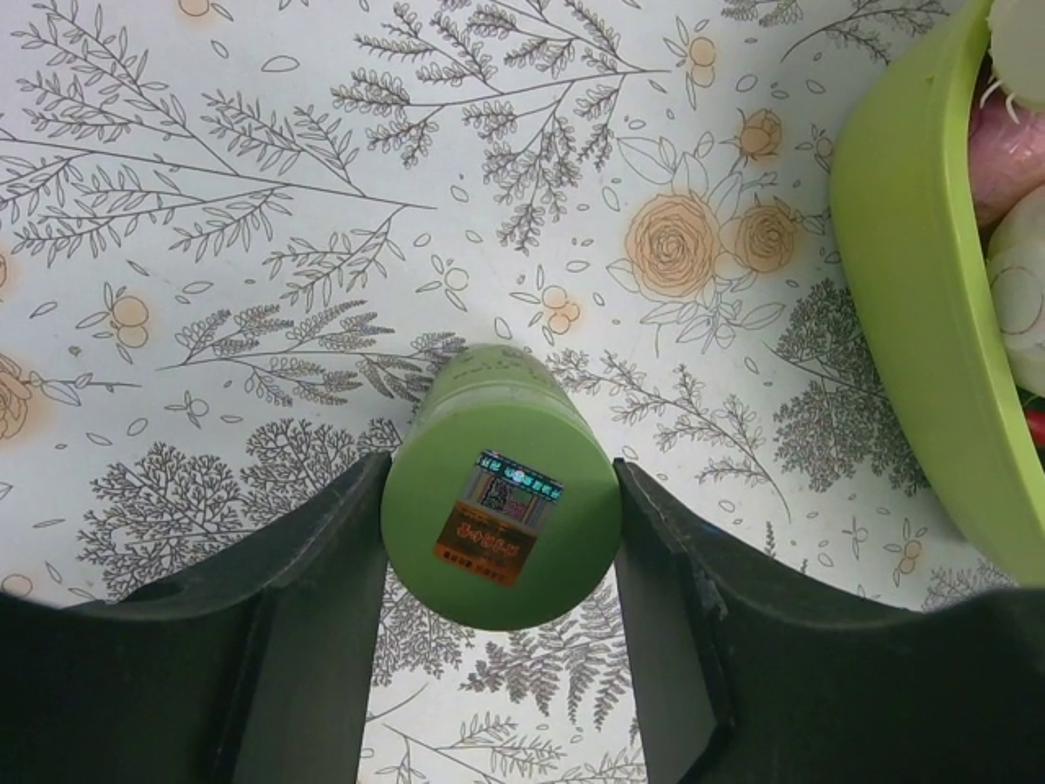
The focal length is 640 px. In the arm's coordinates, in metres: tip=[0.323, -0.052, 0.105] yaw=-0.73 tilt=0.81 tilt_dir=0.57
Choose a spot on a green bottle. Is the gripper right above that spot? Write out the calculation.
Green bottle: pixel (498, 498)
Going straight down, the gripper lands at: (503, 475)
Offset right in the picture: about -0.006 m
Offset up in the picture: about 0.000 m
Picture right, in the arm's axes = (cos(yaw), sin(yaw)) = (cos(-0.73), sin(-0.73)) = (0.745, -0.667)
Picture up, in the arm's axes = (-sin(yaw), cos(yaw)) = (0.667, 0.745)
Move = offset right * picture right + offset up * picture up = -0.006 * (0.745, -0.667) + 0.000 * (0.667, 0.745) = (-0.004, 0.004) m
Target = tip + move = (0.323, -0.052) + (-0.004, 0.004) = (0.319, -0.048) m
Distance to move = sqrt((-0.004)^2 + 0.004^2) = 0.006 m
Lined up (within 0.02 m)? 0.006 < 0.02, so yes
